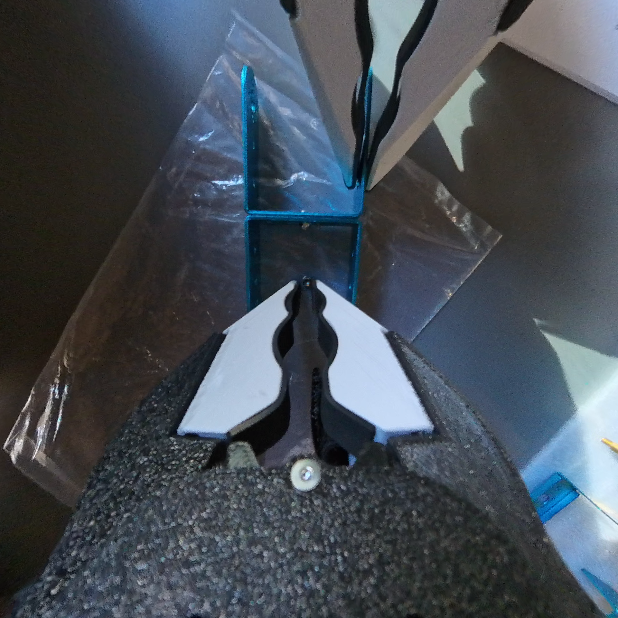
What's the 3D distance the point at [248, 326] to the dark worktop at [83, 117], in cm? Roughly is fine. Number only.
15
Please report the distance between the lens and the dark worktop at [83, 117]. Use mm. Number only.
136
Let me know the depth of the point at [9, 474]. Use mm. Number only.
183
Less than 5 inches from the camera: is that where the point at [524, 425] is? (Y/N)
N
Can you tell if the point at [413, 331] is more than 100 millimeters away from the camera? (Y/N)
Y
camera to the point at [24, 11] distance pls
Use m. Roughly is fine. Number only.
0.13
